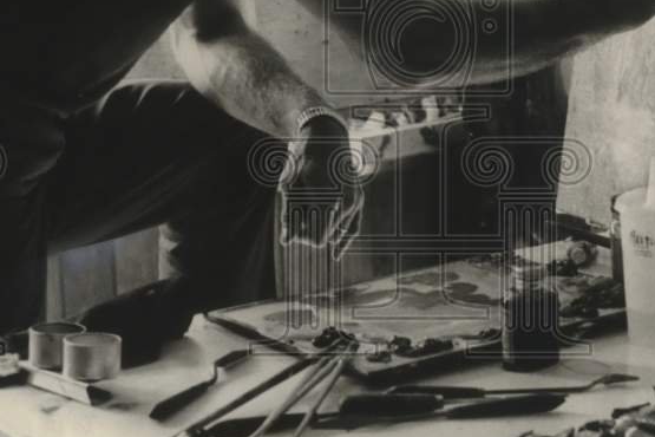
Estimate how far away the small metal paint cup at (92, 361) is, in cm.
174.5
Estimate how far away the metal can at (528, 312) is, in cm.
178.5
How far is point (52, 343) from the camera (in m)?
1.782
